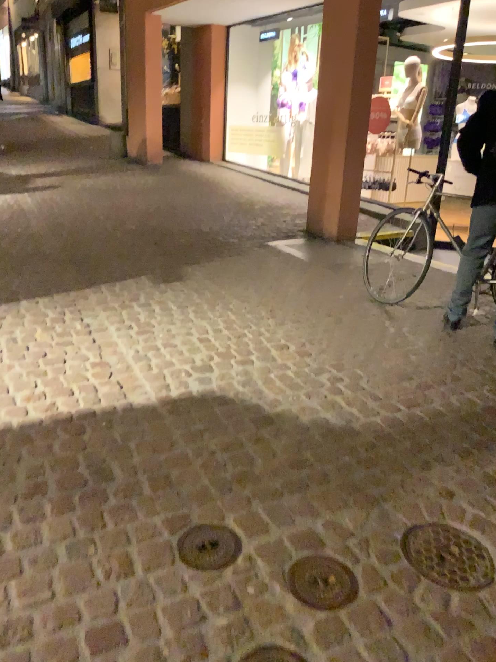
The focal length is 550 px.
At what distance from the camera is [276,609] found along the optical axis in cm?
154

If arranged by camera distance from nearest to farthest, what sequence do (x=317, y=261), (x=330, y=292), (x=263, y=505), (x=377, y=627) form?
(x=377, y=627), (x=263, y=505), (x=330, y=292), (x=317, y=261)

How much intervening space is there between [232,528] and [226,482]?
0.78ft

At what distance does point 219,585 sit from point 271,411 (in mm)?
1004

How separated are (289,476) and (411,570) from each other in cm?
55

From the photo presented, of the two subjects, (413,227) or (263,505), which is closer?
(263,505)

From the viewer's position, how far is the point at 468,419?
2.57 meters

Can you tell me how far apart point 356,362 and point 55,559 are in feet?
6.22

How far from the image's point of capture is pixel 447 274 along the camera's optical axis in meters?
3.84

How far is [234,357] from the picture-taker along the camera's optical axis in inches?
118

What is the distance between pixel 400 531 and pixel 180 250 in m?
3.51

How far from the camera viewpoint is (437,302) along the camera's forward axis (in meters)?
3.81

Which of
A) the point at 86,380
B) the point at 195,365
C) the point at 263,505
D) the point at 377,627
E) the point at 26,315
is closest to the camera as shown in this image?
the point at 377,627

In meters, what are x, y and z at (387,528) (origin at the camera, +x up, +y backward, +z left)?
(-0.67, -1.87, -0.47)

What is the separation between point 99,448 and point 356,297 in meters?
2.39

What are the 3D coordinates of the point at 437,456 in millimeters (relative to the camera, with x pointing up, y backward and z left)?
(-514, -2282, -778)

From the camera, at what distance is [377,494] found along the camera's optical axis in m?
2.02

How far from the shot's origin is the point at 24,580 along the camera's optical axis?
5.13ft

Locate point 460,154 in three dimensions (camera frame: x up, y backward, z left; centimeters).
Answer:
(102, -318, -123)

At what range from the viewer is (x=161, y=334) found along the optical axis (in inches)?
127

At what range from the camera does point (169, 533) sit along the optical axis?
1778 mm

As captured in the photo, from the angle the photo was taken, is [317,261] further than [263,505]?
Yes

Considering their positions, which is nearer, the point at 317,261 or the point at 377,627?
the point at 377,627
